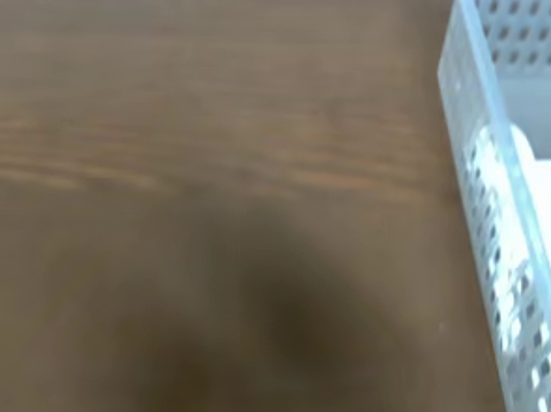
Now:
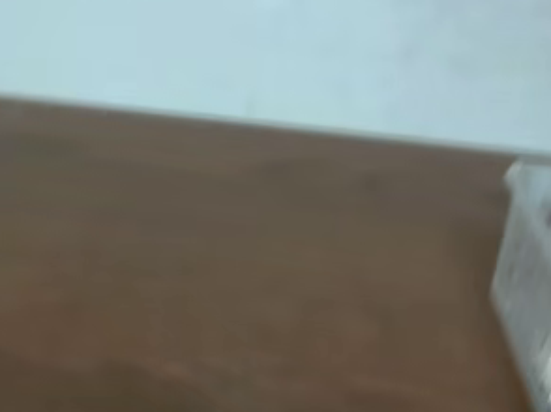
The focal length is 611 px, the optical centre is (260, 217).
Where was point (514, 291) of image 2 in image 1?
[453, 82]
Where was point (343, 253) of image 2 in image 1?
[298, 46]
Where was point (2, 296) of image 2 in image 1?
out of view
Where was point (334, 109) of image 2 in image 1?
out of view
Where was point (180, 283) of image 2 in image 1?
[144, 95]
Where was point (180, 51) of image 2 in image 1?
out of view
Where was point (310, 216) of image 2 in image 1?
[265, 5]
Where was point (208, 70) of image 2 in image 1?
out of view
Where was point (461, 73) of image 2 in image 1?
out of view
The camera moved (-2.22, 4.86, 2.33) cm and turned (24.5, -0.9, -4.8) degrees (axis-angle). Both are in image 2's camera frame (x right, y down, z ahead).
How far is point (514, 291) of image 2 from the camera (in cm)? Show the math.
Match in image 1: (453, 82)
Lens distortion: small
With the camera's turn undone = (453, 82) rotated by (-24.5, 0.9, 4.8) degrees = (464, 364)
Disparity in y = 364 - 291 = 73 px
Pixels from centre = 364 - 217 = 147 px
Depth = (focal length × move down - pixels from centre × move ahead) / disparity = (611 × 4.86 - 147 × 2.33) / 73 = (2969.46 - 342.51) / 73 = 2626.95 / 73 = 36.0 cm
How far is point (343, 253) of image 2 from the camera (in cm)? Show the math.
Match in image 1: (298, 46)
Lens distortion: small
With the camera's turn undone = (298, 46) rotated by (-24.5, 0.9, 4.8) degrees = (310, 316)
Disparity in y = 316 - 253 = 63 px
Pixels from centre = 316 - 217 = 99 px
Depth = (focal length × move down - pixels from centre × move ahead) / disparity = (611 × 4.86 - 99 × 2.33) / 63 = (2969.46 - 230.67) / 63 = 2738.79 / 63 = 43.5 cm
